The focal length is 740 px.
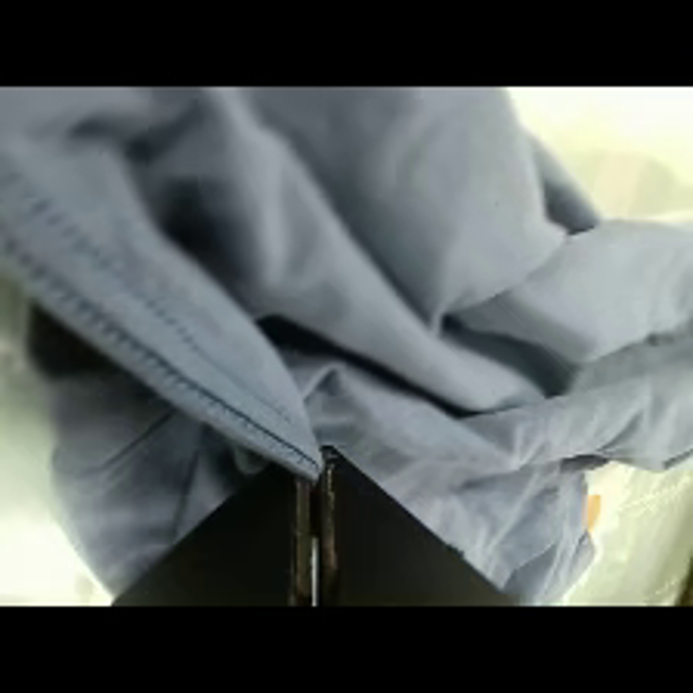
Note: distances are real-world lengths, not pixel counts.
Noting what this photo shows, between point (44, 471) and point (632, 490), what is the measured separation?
16.01 inches

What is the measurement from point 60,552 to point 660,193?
298mm

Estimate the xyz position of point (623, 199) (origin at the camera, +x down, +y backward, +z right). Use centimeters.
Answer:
(-6.8, -31.6, 12.8)

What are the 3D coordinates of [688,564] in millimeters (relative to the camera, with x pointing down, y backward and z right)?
(176, -634, 311)

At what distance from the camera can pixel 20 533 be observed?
0.164 meters

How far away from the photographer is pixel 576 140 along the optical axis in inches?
10.79

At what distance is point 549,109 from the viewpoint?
254 mm

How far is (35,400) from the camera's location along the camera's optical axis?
15.4cm

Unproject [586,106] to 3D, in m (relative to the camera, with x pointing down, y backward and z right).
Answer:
(-0.092, -0.270, 0.096)

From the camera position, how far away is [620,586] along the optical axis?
522 mm

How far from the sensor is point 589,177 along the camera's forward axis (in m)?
0.290

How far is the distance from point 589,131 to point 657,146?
6.3 centimetres

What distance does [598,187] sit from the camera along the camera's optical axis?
11.71 inches

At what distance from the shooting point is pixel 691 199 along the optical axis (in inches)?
14.46

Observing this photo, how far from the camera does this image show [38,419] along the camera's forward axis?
15.6 cm
